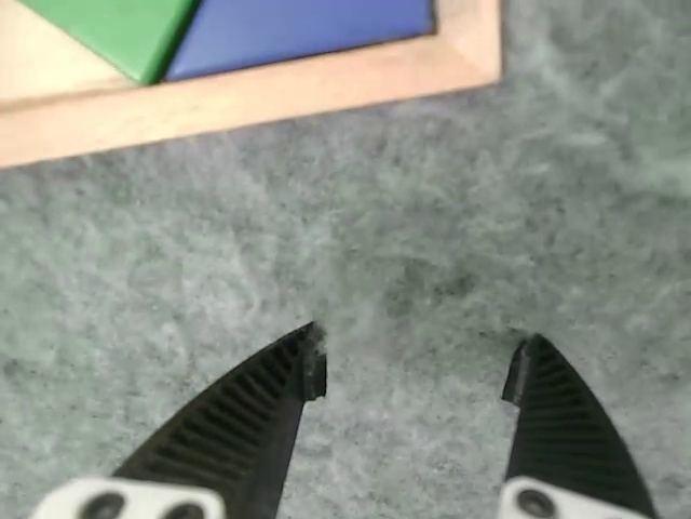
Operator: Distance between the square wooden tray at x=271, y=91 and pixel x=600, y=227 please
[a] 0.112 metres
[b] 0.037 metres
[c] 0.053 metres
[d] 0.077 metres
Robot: d
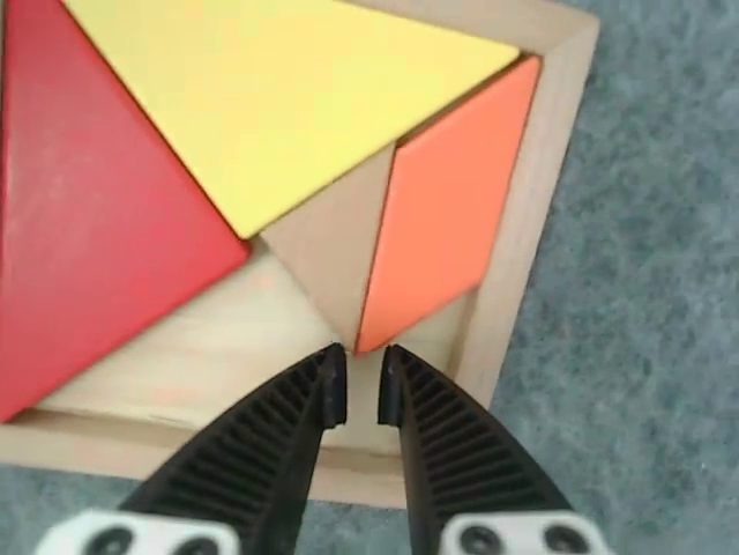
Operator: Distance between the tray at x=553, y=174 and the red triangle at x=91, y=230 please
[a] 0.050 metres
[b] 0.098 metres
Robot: b
